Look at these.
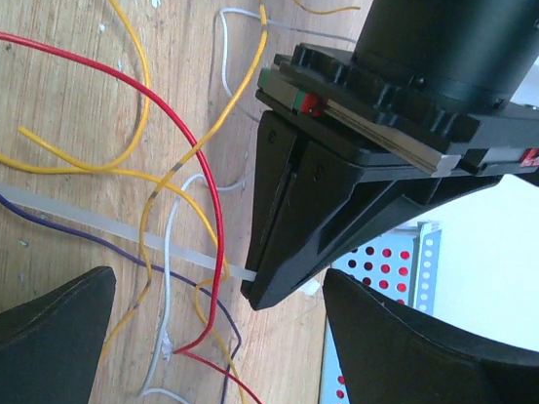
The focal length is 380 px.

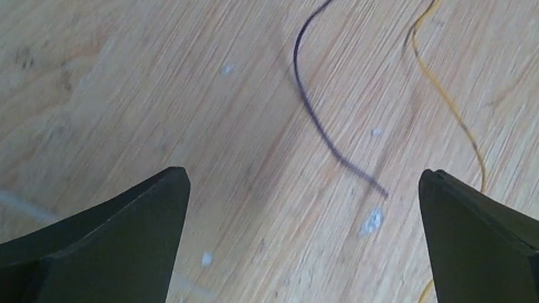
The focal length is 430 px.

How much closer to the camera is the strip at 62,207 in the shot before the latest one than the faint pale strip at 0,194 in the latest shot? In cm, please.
5 centimetres
